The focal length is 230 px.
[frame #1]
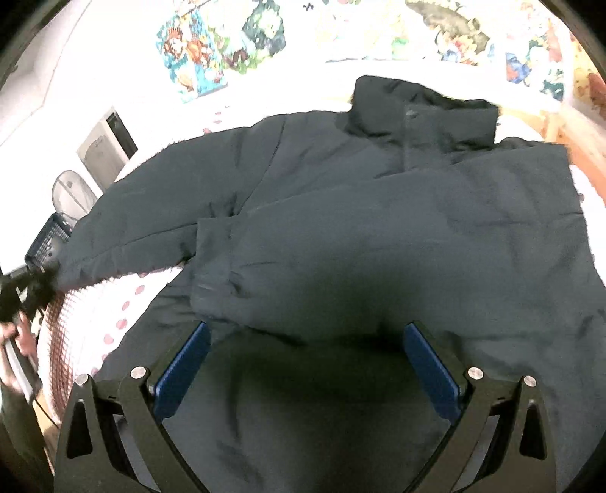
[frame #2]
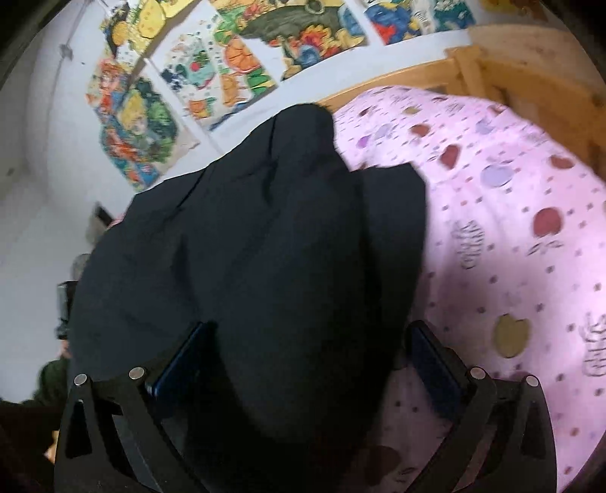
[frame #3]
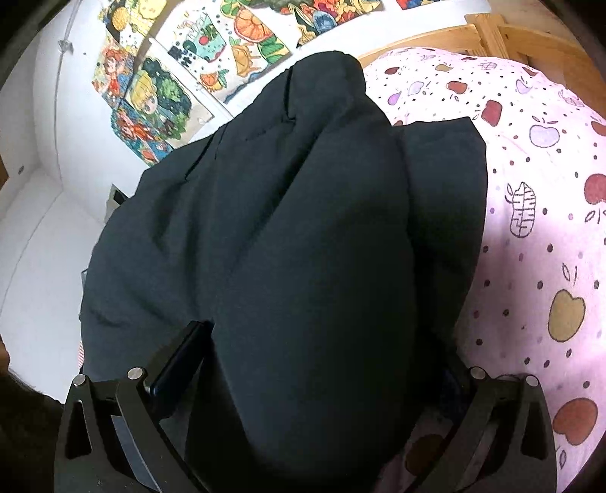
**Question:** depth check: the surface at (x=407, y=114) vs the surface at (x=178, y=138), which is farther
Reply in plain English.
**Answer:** Between the surface at (x=407, y=114) and the surface at (x=178, y=138), the one lying at greater depth is the surface at (x=178, y=138).

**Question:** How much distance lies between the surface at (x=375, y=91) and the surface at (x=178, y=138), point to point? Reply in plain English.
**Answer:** The vector from the surface at (x=375, y=91) to the surface at (x=178, y=138) has a length of 767 mm.

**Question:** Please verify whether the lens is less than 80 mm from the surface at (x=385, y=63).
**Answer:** nope

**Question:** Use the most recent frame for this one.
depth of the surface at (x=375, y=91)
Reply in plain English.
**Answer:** The camera sees the surface at (x=375, y=91) at a depth of 177 mm.

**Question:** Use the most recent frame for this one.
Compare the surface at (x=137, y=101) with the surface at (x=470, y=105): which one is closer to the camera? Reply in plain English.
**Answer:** Of the surface at (x=137, y=101) and the surface at (x=470, y=105), nearest the camera position is the surface at (x=470, y=105).

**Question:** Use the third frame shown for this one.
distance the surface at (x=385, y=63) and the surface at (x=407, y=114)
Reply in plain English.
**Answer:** A straight line from the surface at (x=385, y=63) to the surface at (x=407, y=114) would be 146 mm long.

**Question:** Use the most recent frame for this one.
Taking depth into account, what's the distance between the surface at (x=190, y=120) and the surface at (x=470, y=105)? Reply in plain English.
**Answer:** The estimated distance from the surface at (x=470, y=105) to the surface at (x=190, y=120) is 783 mm.

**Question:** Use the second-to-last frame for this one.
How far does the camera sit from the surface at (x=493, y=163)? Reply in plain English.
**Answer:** The surface at (x=493, y=163) sits 85 mm from the camera.

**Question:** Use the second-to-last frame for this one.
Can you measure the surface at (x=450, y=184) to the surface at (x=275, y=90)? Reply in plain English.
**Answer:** Going straight from the surface at (x=450, y=184) to the surface at (x=275, y=90) covers 545 mm.

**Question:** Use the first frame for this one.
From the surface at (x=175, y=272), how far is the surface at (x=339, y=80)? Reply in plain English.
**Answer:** The segment joining the surface at (x=175, y=272) and the surface at (x=339, y=80) has a length of 648 mm.

